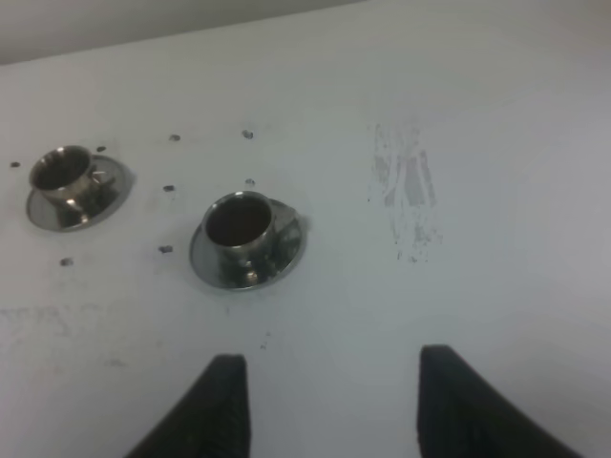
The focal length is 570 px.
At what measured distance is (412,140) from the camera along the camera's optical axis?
0.522 m

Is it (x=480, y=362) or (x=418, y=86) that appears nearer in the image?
(x=480, y=362)

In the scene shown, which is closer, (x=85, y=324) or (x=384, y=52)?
(x=85, y=324)

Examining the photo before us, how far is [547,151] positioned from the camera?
48.8cm

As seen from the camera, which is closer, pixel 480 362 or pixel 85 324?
pixel 480 362

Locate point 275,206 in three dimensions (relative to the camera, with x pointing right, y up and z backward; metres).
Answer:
(-0.024, 0.022, -0.479)

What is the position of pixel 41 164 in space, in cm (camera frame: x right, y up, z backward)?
(-23.5, 6.1, -51.9)

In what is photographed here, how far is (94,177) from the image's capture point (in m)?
0.520

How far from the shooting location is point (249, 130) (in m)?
0.570

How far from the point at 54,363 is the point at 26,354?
0.028 metres

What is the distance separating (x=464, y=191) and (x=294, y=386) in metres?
0.214

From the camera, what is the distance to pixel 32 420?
16.01 inches

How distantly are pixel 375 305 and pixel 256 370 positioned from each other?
97 millimetres

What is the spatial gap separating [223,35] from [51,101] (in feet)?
0.694

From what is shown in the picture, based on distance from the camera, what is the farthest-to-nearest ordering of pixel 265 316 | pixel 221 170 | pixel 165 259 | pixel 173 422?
pixel 221 170, pixel 165 259, pixel 265 316, pixel 173 422

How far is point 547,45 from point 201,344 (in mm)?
444

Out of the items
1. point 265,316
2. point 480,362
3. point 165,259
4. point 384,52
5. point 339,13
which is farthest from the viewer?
point 339,13

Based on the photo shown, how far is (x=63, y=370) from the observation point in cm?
42.8

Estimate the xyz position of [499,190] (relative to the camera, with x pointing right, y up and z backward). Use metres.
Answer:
(0.159, 0.035, -0.470)

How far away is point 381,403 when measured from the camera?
373 millimetres

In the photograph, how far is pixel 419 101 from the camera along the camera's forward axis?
0.555 meters

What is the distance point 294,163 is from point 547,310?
0.249 m

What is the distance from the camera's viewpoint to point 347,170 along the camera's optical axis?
0.512 m
